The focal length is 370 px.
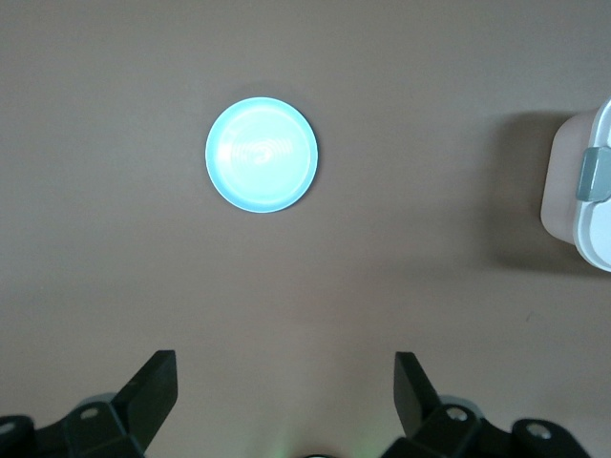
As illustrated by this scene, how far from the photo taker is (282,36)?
0.59 meters

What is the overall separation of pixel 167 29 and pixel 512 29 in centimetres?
54.4

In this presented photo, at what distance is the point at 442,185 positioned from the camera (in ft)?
1.99

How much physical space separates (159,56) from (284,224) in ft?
1.14

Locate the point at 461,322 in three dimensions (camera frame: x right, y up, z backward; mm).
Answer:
(266, -155, -640)

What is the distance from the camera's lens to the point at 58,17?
0.61 m

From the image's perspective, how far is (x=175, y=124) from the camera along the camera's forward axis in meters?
0.62

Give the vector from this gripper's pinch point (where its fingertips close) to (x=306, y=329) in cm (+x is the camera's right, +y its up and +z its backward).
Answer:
(0.7, -11.1, -49.9)

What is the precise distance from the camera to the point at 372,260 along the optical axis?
0.64 meters

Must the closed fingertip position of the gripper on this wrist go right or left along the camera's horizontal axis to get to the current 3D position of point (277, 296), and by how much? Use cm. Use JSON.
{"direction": "left", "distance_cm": 4.5}

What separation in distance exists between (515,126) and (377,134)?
217 millimetres

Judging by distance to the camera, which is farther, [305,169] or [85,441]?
[305,169]

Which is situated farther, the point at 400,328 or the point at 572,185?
the point at 400,328

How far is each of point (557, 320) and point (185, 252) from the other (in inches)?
25.76

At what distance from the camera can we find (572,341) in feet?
2.07

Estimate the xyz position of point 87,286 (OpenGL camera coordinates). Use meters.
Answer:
(-0.410, -0.100, -0.681)

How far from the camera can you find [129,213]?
2.143ft

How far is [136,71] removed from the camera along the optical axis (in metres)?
0.61

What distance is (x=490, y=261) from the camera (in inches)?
24.41

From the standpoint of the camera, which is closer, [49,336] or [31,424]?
[31,424]

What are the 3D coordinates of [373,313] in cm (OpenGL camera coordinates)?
(11.4, -14.1, -64.9)

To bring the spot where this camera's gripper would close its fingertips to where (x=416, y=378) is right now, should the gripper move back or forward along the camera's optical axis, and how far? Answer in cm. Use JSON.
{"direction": "back", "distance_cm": 3.8}

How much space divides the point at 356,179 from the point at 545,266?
34.9 centimetres

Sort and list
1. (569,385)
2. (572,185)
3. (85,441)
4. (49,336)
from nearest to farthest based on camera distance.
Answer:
(85,441)
(572,185)
(569,385)
(49,336)

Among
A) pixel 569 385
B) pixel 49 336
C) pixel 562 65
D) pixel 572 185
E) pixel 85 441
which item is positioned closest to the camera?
pixel 85 441

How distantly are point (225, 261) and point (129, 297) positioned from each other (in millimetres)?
198

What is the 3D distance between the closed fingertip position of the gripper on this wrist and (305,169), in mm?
473
